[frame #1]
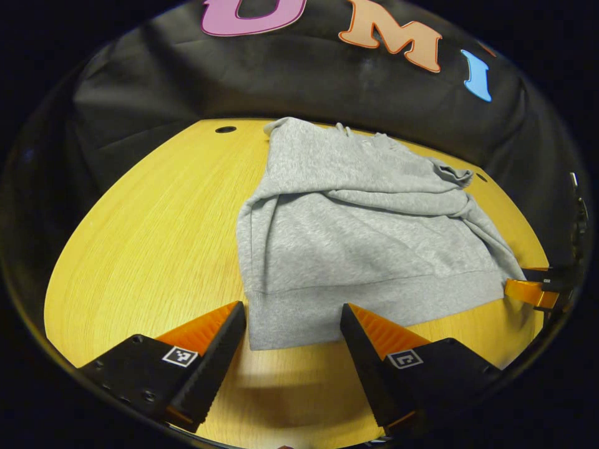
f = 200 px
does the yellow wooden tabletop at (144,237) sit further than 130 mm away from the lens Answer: Yes.
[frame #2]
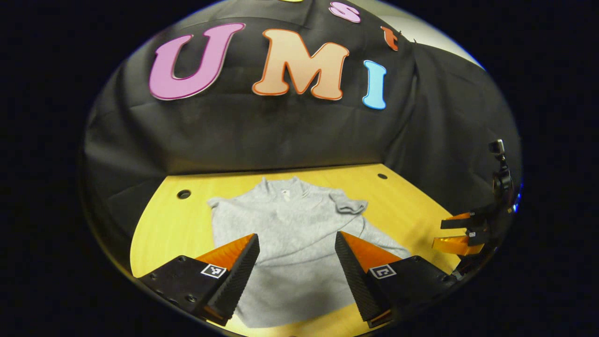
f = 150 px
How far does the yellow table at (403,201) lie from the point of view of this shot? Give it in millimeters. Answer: 449
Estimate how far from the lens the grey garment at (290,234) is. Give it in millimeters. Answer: 303
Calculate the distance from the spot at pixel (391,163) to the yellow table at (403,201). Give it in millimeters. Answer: 389
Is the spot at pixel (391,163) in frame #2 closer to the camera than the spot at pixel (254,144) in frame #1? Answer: No.
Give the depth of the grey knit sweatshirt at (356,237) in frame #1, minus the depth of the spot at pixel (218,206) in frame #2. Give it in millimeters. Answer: -127
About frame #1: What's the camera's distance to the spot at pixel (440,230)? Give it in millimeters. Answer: 211
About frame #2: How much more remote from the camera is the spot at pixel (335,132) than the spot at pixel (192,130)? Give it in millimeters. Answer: 170
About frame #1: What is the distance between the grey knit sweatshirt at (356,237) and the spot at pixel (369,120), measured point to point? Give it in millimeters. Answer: 475
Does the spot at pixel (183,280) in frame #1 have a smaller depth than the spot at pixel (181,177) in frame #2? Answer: Yes.
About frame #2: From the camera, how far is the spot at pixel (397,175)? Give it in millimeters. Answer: 652
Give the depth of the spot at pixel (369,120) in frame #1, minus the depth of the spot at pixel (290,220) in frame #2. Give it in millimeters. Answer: 127
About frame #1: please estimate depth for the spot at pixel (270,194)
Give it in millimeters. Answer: 194
